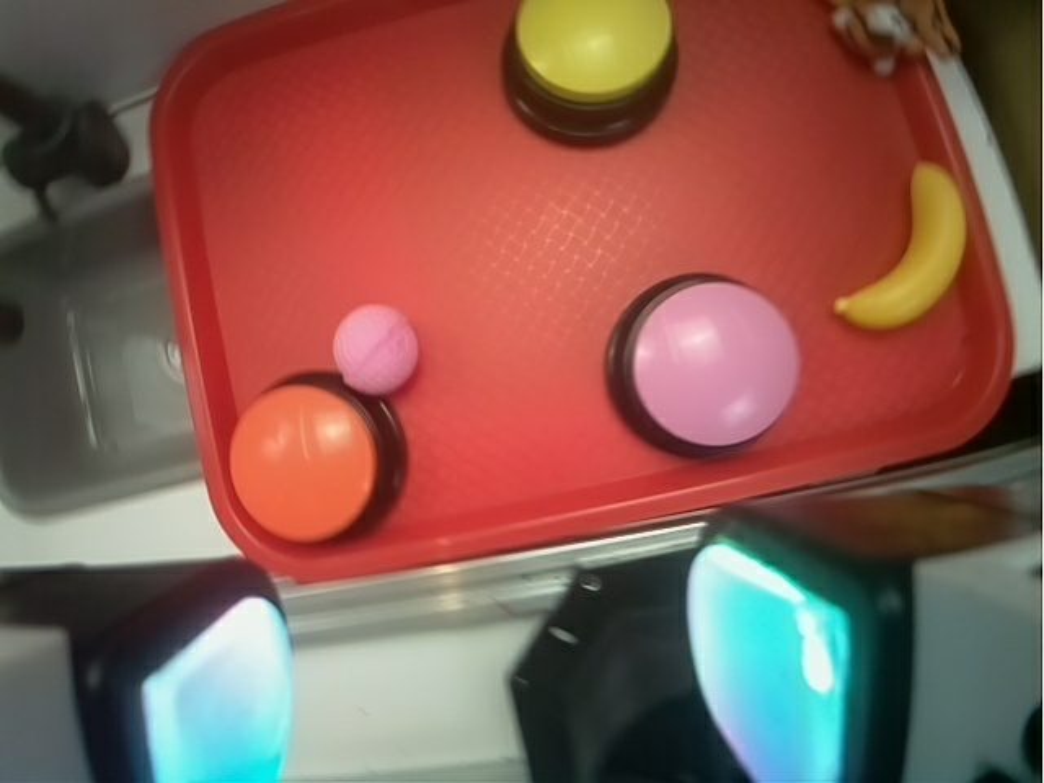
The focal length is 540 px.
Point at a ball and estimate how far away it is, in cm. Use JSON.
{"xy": [377, 349], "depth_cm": 23.5}
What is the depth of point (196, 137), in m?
0.285
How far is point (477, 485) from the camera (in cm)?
26.5
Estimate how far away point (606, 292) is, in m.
0.264
